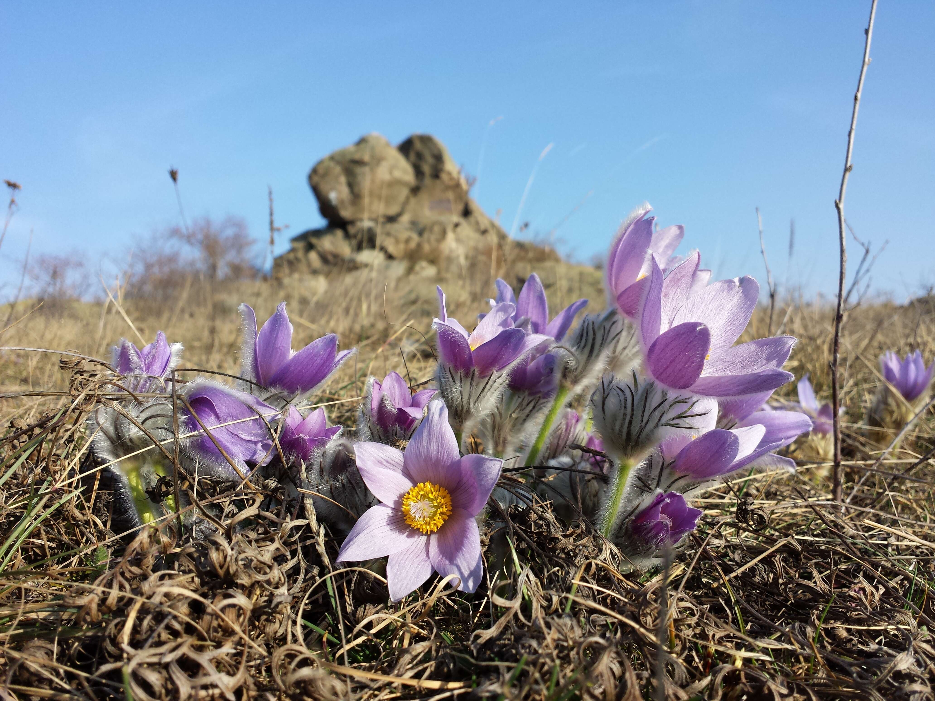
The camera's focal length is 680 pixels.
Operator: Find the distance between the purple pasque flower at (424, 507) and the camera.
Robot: Somewhere near 21.1 centimetres.
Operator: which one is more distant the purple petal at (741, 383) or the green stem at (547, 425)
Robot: Probably the green stem.
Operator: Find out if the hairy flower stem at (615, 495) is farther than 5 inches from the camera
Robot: Yes.
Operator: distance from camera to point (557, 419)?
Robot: Maybe 27.3 centimetres.
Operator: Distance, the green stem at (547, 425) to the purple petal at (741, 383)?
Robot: That's roughly 8.5 centimetres.
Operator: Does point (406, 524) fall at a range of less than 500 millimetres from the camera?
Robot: Yes.
